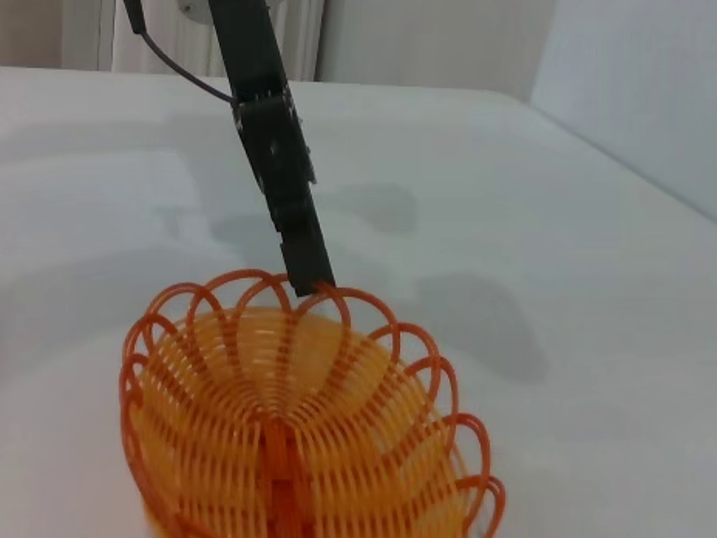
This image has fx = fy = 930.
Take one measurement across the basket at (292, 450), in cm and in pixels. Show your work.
Actual size ≈ 12.7 cm
Edges: (121, 424), (481, 424)
Size in pixels = 481 - 121 = 360 px
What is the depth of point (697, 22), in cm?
71.4
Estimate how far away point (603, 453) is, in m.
0.407
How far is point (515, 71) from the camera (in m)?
1.111
